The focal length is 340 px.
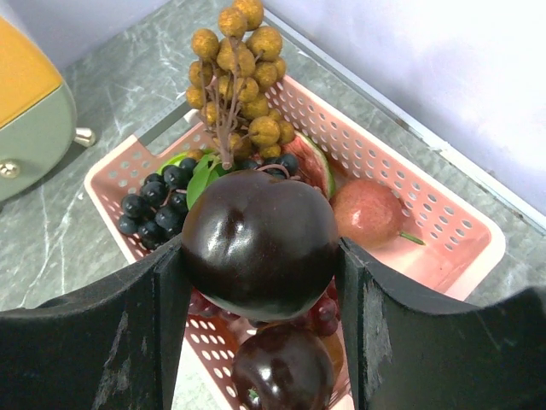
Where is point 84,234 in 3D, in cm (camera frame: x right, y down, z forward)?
(-22.7, 3.7, 38.8)

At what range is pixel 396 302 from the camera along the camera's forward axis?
0.075 metres

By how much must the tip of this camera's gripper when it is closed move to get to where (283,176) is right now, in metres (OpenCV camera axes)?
(0.006, -0.037, 0.105)

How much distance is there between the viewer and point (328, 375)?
212 millimetres

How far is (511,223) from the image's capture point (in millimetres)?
300

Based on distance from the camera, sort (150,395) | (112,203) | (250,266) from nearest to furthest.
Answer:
(150,395), (250,266), (112,203)

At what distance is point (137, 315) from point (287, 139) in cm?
24.6

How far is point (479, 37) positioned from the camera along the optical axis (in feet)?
0.892

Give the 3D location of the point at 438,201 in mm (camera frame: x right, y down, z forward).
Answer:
(118, -1, 247)

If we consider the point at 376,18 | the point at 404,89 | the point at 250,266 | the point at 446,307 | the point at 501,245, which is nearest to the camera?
the point at 446,307

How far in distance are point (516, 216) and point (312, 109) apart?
0.212 m

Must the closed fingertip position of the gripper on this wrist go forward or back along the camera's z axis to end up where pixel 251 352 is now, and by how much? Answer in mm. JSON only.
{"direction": "forward", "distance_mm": 63}

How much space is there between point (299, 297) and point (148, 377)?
0.180 feet

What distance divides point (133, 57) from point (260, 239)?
51.0cm

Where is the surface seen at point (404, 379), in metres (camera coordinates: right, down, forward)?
(0.027, 0.038, 0.071)

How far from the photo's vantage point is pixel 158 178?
28.3 centimetres

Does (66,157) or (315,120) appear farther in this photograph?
(66,157)

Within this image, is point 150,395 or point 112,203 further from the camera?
point 112,203

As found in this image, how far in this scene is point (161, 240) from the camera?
0.933 ft

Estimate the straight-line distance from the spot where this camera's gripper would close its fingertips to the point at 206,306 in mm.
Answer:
125

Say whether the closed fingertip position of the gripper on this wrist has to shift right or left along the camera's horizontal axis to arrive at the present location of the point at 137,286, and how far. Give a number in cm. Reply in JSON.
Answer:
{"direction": "left", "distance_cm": 3.4}

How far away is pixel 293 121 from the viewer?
354 millimetres

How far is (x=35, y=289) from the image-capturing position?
0.369m

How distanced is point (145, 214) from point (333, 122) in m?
0.179

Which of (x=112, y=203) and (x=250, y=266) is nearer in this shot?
(x=250, y=266)

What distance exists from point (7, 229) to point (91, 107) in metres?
0.196

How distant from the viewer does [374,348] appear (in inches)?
3.57
